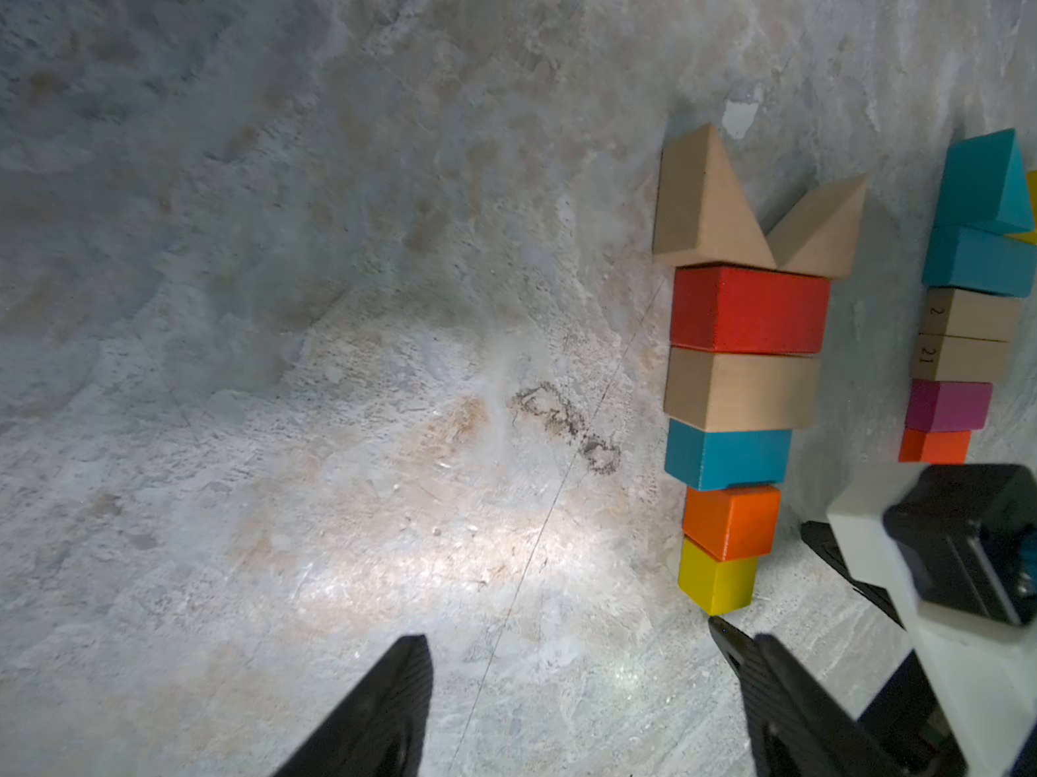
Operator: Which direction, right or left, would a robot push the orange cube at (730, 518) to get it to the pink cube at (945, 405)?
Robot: Right
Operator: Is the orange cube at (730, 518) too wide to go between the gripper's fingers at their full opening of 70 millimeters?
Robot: No
